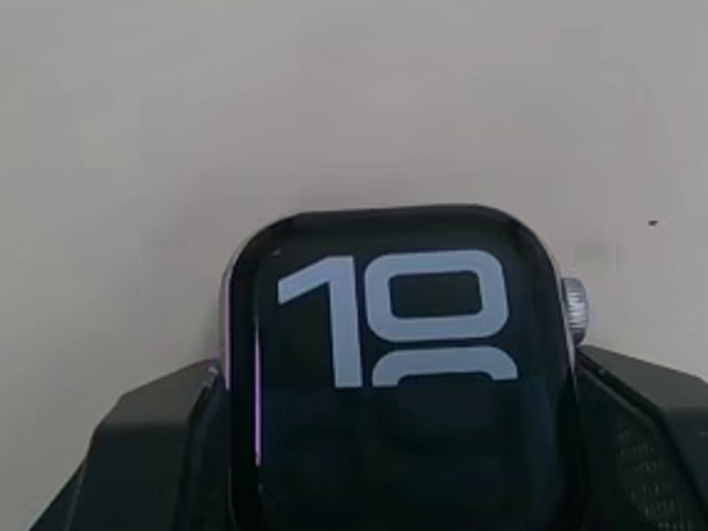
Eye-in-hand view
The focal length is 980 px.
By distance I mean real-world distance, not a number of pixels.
Q: distance between pixel (x=264, y=303) and pixel (x=418, y=467)?

2.2cm.

For this image, determine the depth of pixel (x=172, y=395).

8.9cm.

Of pixel (x=125, y=244) and pixel (x=418, y=467), which lies nearer to the camera?

Pixel (x=418, y=467).

